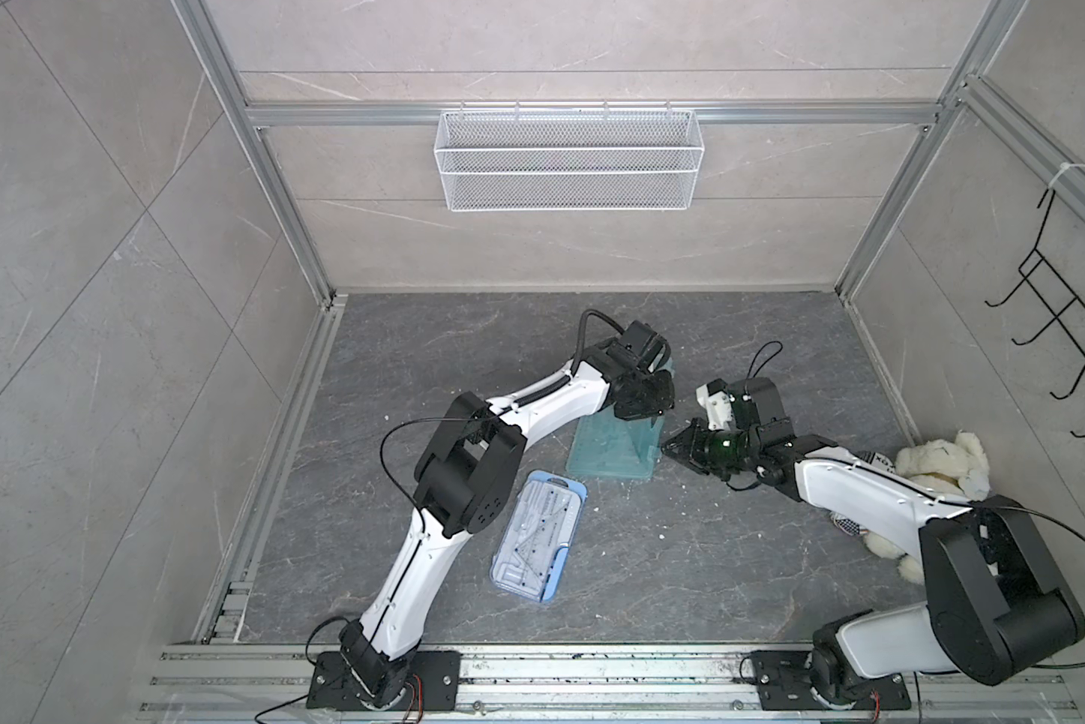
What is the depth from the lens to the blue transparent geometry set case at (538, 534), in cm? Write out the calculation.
Actual size ≈ 20.2 cm
Opposite edges: (515, 594), (561, 473)
Apparent size = √((561 − 515)² + (594 − 473)²) = 129 px
Focal length ≈ 550 px
Depth = focal length × actual size / apparent size = 550 × 20.2 / 129 = 86.1 cm
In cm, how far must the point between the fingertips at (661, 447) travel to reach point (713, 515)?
14.4
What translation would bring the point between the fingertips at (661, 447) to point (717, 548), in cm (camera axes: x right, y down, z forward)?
8.4, 15.5, -2.4
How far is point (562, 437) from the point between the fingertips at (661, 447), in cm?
19.0
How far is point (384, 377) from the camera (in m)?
1.09
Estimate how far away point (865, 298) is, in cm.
125.2
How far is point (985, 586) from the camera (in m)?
0.44
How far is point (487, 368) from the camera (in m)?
1.10
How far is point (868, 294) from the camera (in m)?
1.24
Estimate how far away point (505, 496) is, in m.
0.59
